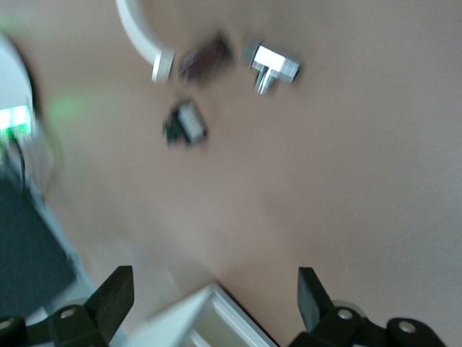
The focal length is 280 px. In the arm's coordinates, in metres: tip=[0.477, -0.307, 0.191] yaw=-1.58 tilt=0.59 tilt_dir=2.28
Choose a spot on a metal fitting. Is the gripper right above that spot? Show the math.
Metal fitting: pixel (272, 67)
Where the gripper would land: (300, 161)
Gap right in the picture ≈ -0.030 m
Gap up in the picture ≈ 0.102 m
Picture right, in the arm's axes = (cos(yaw), sin(yaw)) = (cos(-1.58), sin(-1.58)) = (-0.009, -1.000)
Picture up, in the arm's axes = (-sin(yaw), cos(yaw)) = (1.000, -0.009)
Move = gap right × picture right + gap up × picture up = -0.030 × (-0.009, -1.000) + 0.102 × (1.000, -0.009) = (0.102, 0.029) m
Target = tip + move = (0.477, -0.307) + (0.102, 0.029) = (0.579, -0.278) m
Distance to move = √(0.102² + 0.029²) = 0.106 m
Lined up (within 0.02 m)? 0.106 ≥ 0.02, so no
